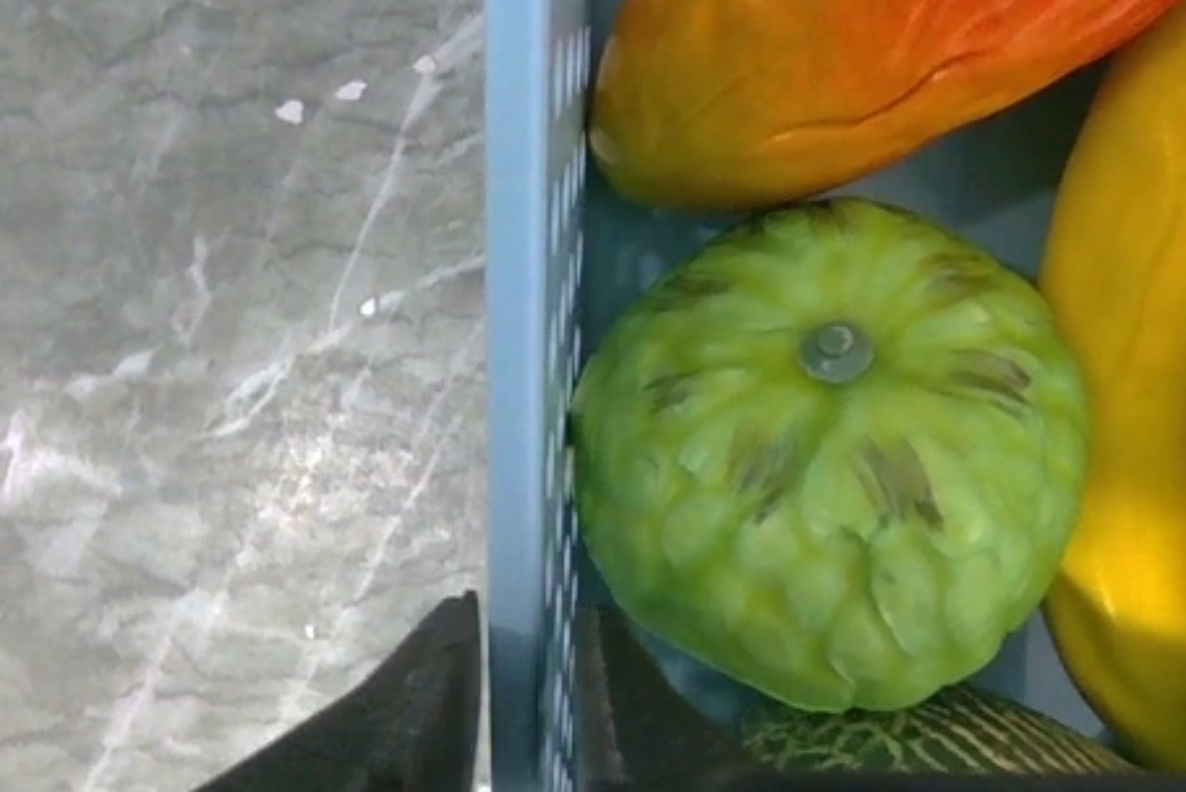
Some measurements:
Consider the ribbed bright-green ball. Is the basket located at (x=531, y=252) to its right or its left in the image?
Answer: left
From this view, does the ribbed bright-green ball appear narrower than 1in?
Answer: no
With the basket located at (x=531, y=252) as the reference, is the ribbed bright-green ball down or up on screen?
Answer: down
